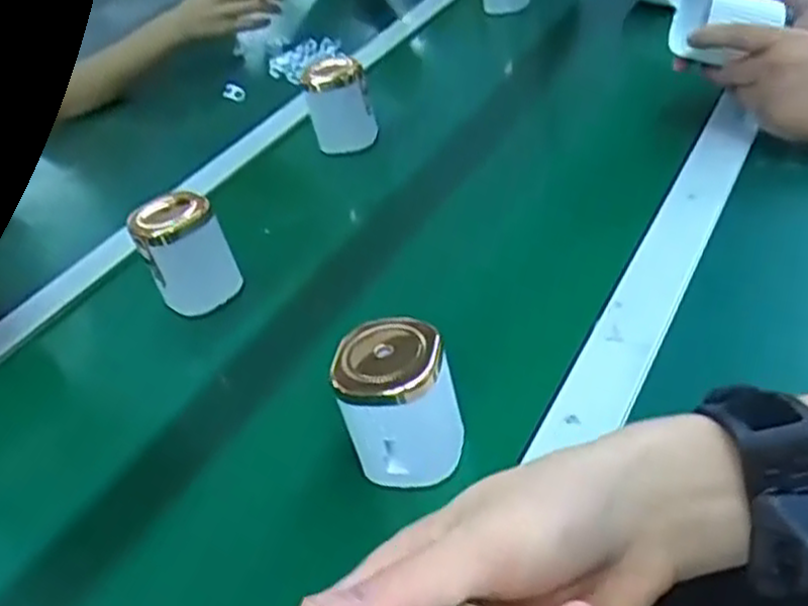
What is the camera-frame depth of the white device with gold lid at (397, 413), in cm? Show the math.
Edge pixels: (376, 319), (425, 487)
Real span across the view ≈ 9.2 cm
Apparent span = √((425 − 376)² + (487 − 319)²) = 175 px
Focal length ≈ 780 px
Depth = focal length × real span / apparent span = 780 × 9.2 / 175 = 41.0 cm
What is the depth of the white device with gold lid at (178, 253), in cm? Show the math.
Edge pixels: (159, 196), (215, 309)
Real span across the view ≈ 9.4 cm
Apparent span = √((215 − 159)² + (309 − 196)²) = 126 px
Depth = focal length × real span / apparent span = 780 × 9.4 / 126 = 58.2 cm
